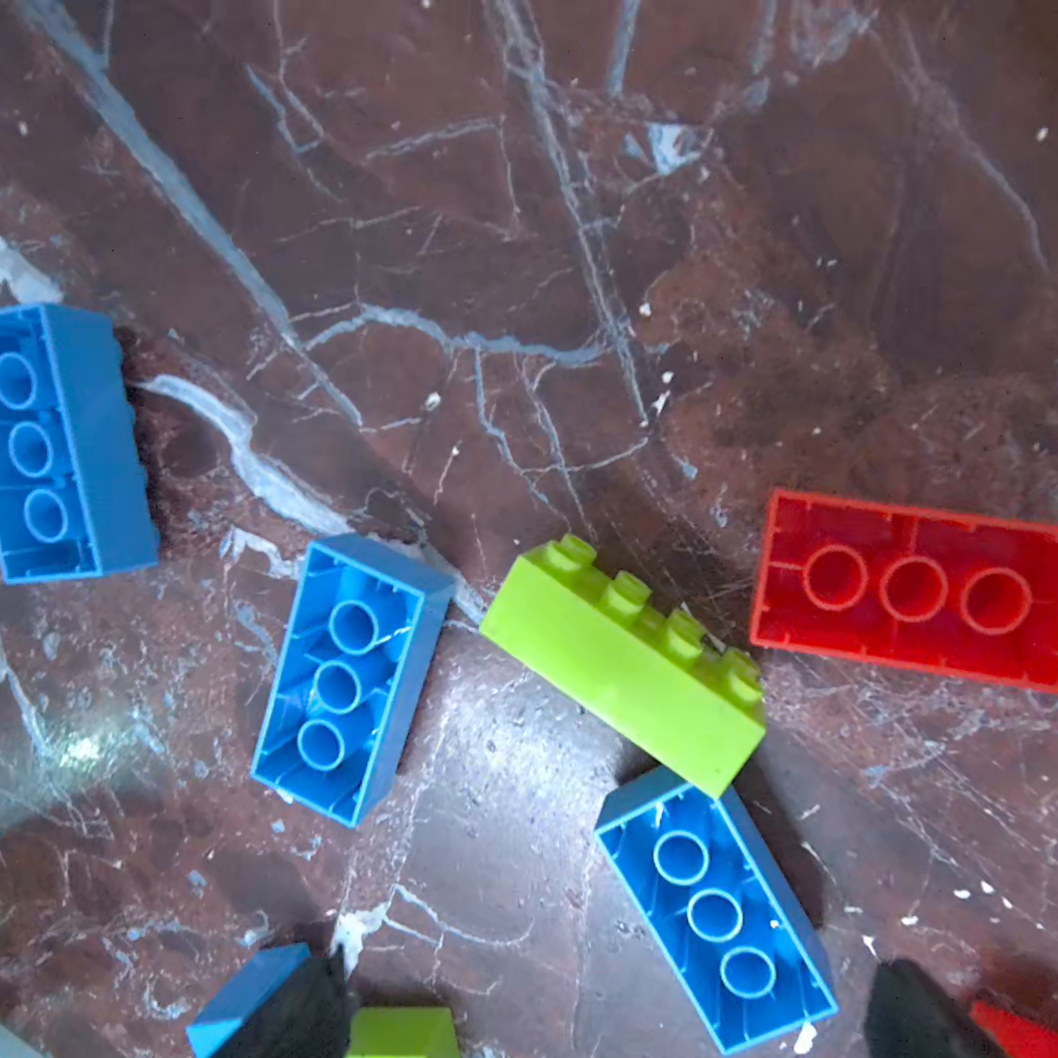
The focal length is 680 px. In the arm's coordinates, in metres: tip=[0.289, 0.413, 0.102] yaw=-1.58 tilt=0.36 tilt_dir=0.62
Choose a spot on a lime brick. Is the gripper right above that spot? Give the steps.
Lime brick: pixel (625, 664)
Where the gripper would land: (654, 772)
Gap right in the image ≈ -0.005 m
Gap up in the image ≈ 0.028 m
Image right, in the arm's axes = (cos(yaw), sin(yaw)) = (cos(-1.58), sin(-1.58)) = (-0.009, -1.000)
Image up, in the arm's axes = (-sin(yaw), cos(yaw)) = (1.000, -0.009)
Move = gap right × image right + gap up × image up = -0.005 × (-0.009, -1.000) + 0.028 × (1.000, -0.009) = (0.028, 0.005) m
Target = tip + move = (0.289, 0.413) + (0.028, 0.005) = (0.317, 0.418) m
Length of the move = √(0.028² + 0.005²) = 0.028 m
Lined up (within 0.02 m)? 0.028 ≥ 0.02, so no
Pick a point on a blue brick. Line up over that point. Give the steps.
Blue brick: pixel (714, 912)
Where the gripper would land: (654, 772)
Gap right in the image ≈ 0.015 m
Gap up in the image ≈ -0.035 m
Image right, in the arm's axes = (cos(yaw), sin(yaw)) = (cos(-1.58), sin(-1.58)) = (-0.009, -1.000)
Image up, in the arm's axes = (-sin(yaw), cos(yaw)) = (1.000, -0.009)
Move = gap right × image right + gap up × image up = 0.015 × (-0.009, -1.000) + (-0.035) × (1.000, -0.009) = (-0.035, -0.015) m
Target = tip + move = (0.289, 0.413) + (-0.035, -0.015) = (0.254, 0.398) m
Length of the move = √((-0.035)² + (-0.015)²) = 0.038 m
Lined up before the move (within 0.02 m)? 0.038 ≥ 0.02, so no
